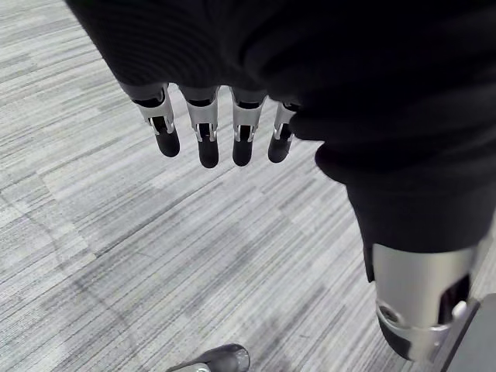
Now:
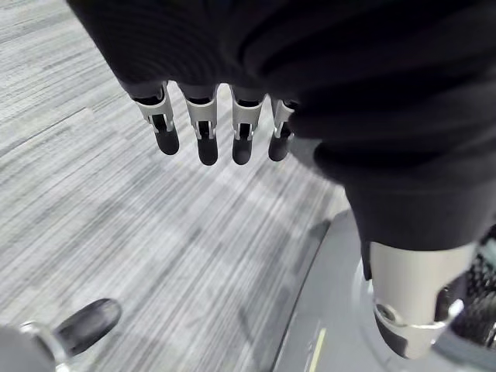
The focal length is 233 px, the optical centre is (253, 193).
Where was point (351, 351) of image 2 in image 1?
out of view
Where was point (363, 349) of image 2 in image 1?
out of view
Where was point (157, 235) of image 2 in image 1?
[281, 287]
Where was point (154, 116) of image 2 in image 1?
on the gripper
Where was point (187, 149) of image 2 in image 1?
[309, 204]
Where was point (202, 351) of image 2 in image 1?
out of view
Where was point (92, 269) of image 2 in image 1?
[229, 308]
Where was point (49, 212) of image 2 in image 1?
[203, 251]
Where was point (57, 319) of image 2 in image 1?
[200, 348]
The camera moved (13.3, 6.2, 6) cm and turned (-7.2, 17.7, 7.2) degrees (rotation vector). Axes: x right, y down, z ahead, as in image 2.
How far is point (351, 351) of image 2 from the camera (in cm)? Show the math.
Match in image 1: out of view, so can't triangulate
Depth by eye ~ 41.8 cm
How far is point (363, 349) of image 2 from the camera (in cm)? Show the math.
Match in image 1: out of view, so can't triangulate
Depth by eye ~ 40.2 cm
